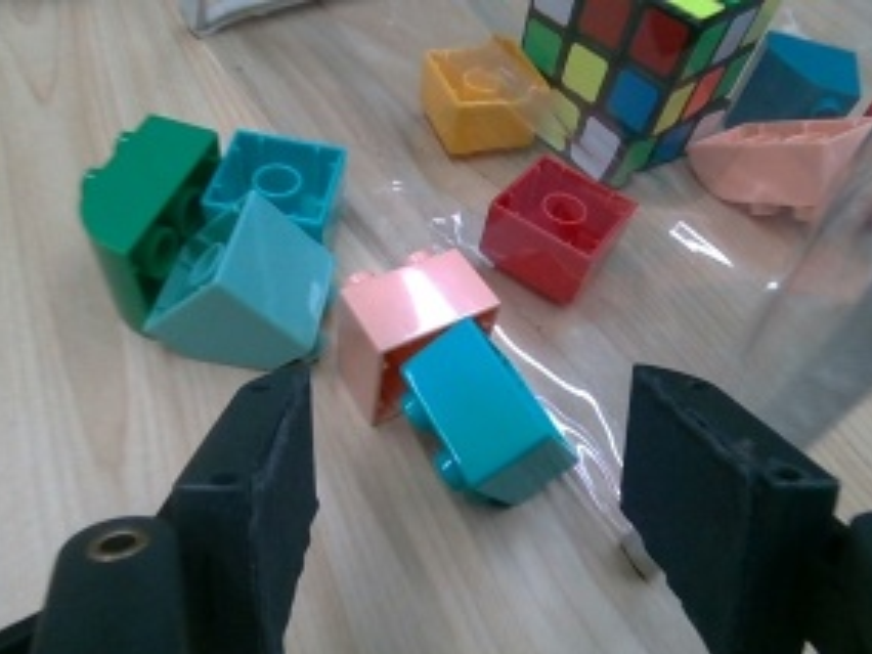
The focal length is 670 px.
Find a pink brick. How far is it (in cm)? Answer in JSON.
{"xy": [400, 342], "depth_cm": 14.2}
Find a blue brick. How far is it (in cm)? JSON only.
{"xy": [486, 409], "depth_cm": 13.4}
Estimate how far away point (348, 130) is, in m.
0.23
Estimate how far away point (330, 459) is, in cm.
15.9
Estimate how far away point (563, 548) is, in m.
0.15
